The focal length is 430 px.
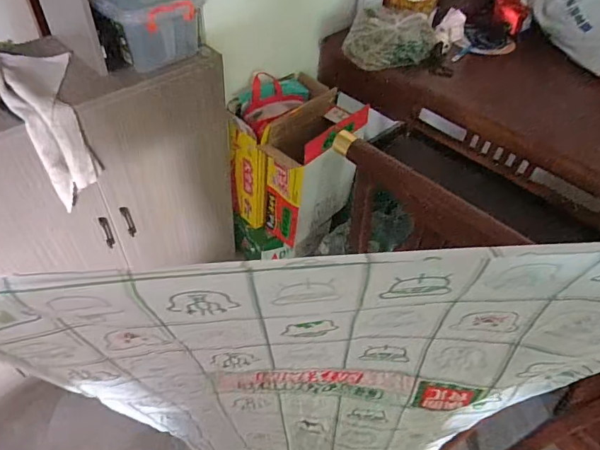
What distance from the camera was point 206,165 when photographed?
123.9 cm

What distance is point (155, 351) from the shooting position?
388mm

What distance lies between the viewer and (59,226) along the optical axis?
100.9 centimetres

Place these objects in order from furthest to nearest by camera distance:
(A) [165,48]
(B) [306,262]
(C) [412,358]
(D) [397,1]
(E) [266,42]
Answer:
(E) [266,42], (D) [397,1], (A) [165,48], (C) [412,358], (B) [306,262]

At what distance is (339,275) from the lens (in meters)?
0.280

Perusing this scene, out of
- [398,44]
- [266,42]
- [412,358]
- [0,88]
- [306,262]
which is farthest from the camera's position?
[266,42]

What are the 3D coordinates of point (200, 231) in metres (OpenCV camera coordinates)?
(-0.331, 0.020, 1.407)

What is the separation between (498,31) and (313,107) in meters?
0.746

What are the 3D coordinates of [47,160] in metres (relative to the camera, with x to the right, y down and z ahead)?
(-0.529, -0.135, 0.879)

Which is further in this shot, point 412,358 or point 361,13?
point 361,13

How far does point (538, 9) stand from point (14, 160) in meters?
1.540

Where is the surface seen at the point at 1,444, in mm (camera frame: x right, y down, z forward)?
(-835, 616, 1170)

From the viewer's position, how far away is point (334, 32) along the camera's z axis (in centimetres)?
144.5

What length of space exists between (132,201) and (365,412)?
0.858 m

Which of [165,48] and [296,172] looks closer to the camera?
[165,48]

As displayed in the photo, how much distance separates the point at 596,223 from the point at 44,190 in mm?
1363

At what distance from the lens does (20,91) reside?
0.855 m

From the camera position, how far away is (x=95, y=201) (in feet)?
3.418

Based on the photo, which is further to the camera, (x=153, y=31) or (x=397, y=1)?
(x=397, y=1)

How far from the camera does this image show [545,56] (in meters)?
1.411

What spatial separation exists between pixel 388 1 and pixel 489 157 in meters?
0.623

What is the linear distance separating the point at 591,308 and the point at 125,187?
3.352 feet

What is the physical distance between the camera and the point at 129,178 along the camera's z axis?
1.073 meters
